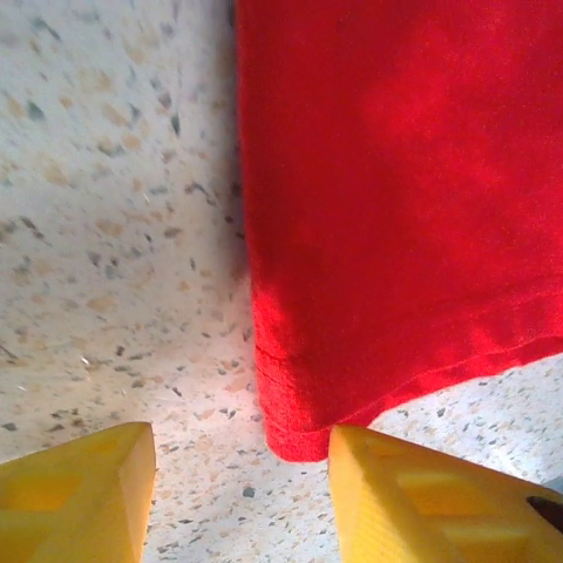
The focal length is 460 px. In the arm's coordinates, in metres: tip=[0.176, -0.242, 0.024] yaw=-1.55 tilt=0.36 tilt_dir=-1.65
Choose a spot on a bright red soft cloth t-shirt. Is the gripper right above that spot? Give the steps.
Bright red soft cloth t-shirt: pixel (426, 137)
Where the gripper would land: (219, 400)
Offset right in the image: about 0.043 m
Offset up in the image: about 0.056 m
Image right, in the arm's axes = (cos(yaw), sin(yaw)) = (cos(-1.55), sin(-1.55)) = (0.021, -1.000)
Image up, in the arm's axes = (-sin(yaw), cos(yaw)) = (1.000, 0.021)
Move = offset right * image right + offset up * image up = 0.043 * (0.021, -1.000) + 0.056 * (1.000, 0.021) = (0.057, -0.042) m
New position = tip + move = (0.176, -0.242) + (0.057, -0.042) = (0.233, -0.284) m
Distance to move = sqrt(0.057^2 + (-0.042)^2) = 0.071 m
Lined up (within 0.02 m)? 0.071 >= 0.02, so no
